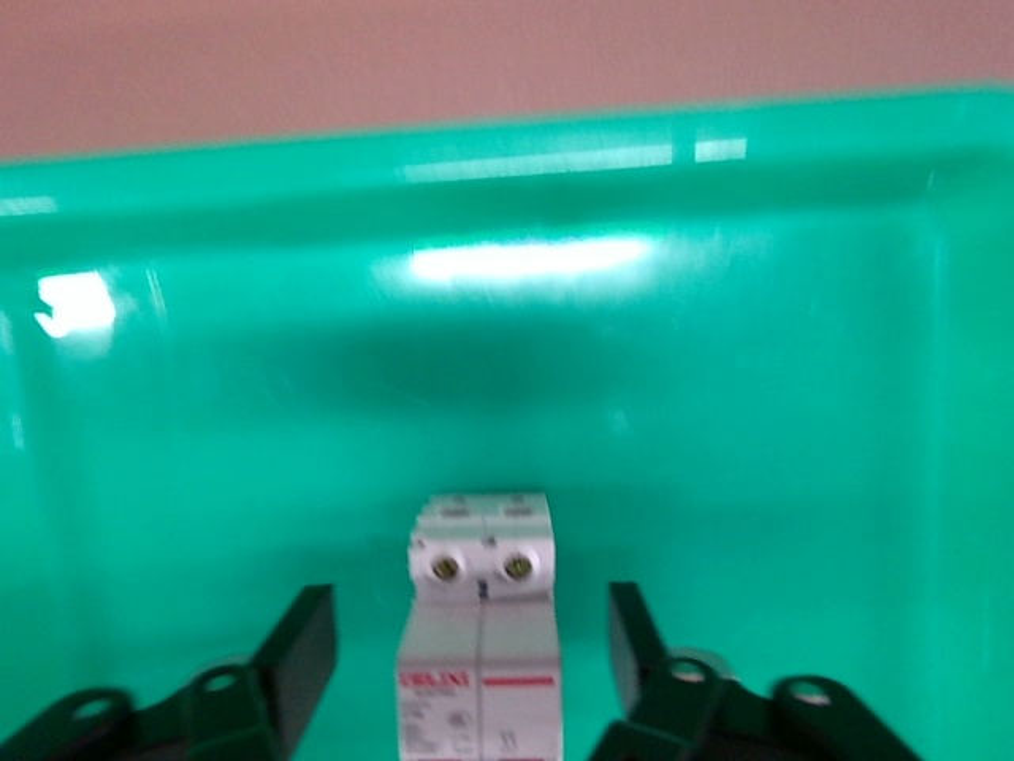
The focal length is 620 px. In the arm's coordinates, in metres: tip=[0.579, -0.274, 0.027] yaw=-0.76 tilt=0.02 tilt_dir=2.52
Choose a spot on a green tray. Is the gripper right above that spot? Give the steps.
Green tray: pixel (720, 328)
Spot straight below the gripper: (470, 606)
Offset right in the picture ~ 0.075 m
Offset up in the picture ~ 0.071 m
Picture right, in the arm's axes = (cos(yaw), sin(yaw)) = (cos(-0.76), sin(-0.76)) = (0.725, -0.689)
Picture up, in the arm's axes = (-sin(yaw), cos(yaw)) = (0.689, 0.725)
Move = offset right * picture right + offset up * picture up = 0.075 * (0.725, -0.689) + 0.071 * (0.689, 0.725) = (0.103, 0.000) m
New position = tip + move = (0.579, -0.274) + (0.103, 0.000) = (0.682, -0.274) m
Distance to move = sqrt(0.103**2 + 0.000**2) = 0.103 m
Lined up (within 0.02 m)? 0.103 >= 0.02, so no
